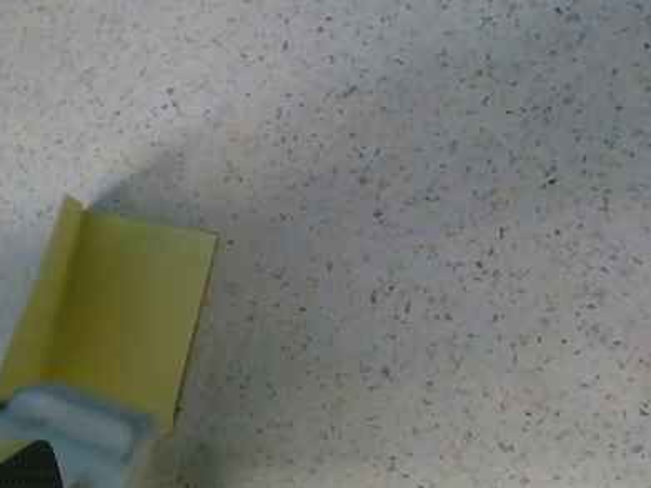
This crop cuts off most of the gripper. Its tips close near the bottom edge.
The forward offset of the yellow paper located at (105, 327) from the gripper's fingertips along the gripper's axis is 0.214 metres.
Measured sideways from the fingers, the position of the yellow paper located at (105, 327) is 0.136 metres to the left.
